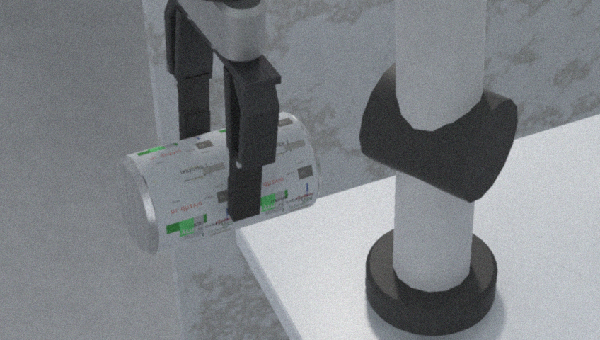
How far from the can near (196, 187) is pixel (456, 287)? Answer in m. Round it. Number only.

0.5

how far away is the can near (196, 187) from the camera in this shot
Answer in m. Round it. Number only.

0.9

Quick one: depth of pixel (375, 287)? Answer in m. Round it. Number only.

1.3

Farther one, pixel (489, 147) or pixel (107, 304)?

pixel (107, 304)

